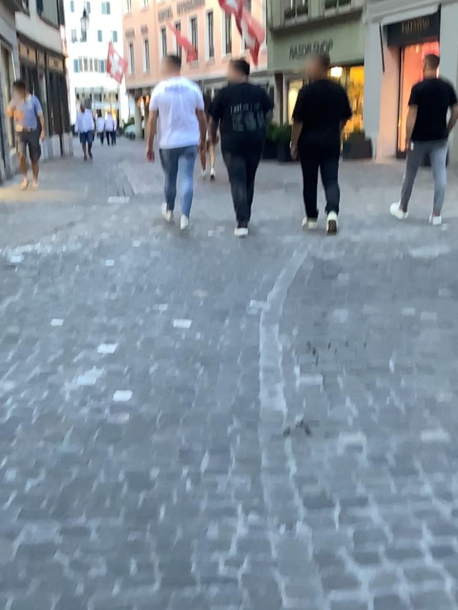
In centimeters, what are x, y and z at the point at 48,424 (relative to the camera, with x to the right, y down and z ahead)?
(-72, 48, 316)

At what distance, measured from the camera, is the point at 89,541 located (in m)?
2.28

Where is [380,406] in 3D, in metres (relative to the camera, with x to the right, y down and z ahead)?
(0.64, 0.43, 3.38)

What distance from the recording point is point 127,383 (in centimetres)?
369

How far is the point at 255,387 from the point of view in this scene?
145 inches

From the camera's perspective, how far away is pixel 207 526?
2.39m

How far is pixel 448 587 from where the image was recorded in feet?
6.77

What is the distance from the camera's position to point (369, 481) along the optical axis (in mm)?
2684

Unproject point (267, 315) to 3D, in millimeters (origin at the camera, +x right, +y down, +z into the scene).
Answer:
(235, 66, 4945)

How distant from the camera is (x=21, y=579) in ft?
6.82

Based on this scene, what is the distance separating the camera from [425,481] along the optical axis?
2.66 m

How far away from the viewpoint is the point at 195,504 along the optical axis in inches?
99.9
